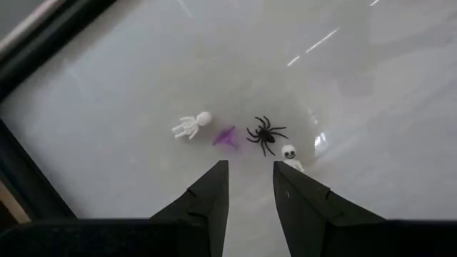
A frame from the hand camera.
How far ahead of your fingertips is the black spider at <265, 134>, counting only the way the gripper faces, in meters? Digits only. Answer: 0.091
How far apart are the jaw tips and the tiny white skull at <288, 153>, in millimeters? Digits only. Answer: 88
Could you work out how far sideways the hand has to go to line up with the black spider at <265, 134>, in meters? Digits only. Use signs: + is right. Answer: +0.020
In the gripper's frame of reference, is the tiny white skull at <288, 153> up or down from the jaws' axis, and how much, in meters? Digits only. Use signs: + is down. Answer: +0.027
